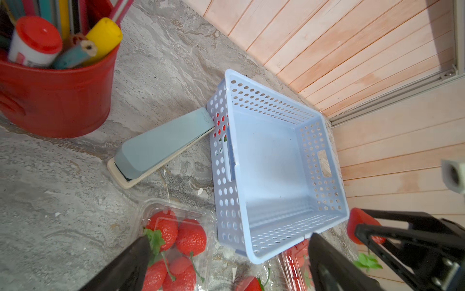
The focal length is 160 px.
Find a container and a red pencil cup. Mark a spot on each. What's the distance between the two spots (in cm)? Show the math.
Container: at (280, 196), depth ≈ 36.9 cm
Red pencil cup: at (55, 102), depth ≈ 12.3 cm
Offset in the image plane ≈ 28.1 cm
Depth offset = 36.9 − 12.3 = 24.6 cm
Total distance = √(offset in the image plane² + depth offset²) = √(28.1² + 24.6²) = 37.3 cm
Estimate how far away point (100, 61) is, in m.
0.11
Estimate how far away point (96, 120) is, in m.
0.18
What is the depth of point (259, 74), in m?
0.46
